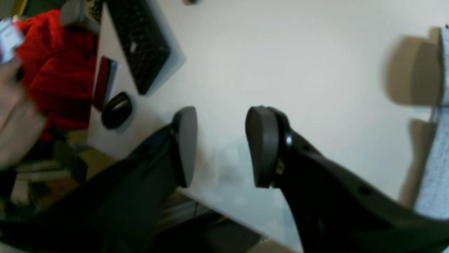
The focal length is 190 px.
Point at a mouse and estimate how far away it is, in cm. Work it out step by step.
Position in the image: (116, 110)
Opposite edges: (107, 102), (126, 120)
Size in the image = √((126 − 107)² + (120 − 102)²) = 26 px
Real size ≈ 5.7 cm
Distance = focal length × real size / size in the image = 190 × 5.7 / 26 = 41.7 cm
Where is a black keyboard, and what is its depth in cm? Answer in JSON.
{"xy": [138, 42], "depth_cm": 37.9}
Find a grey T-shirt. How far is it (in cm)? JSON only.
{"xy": [434, 158], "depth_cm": 16.4}
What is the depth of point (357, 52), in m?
0.20
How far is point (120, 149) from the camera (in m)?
0.45
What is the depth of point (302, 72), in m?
0.23
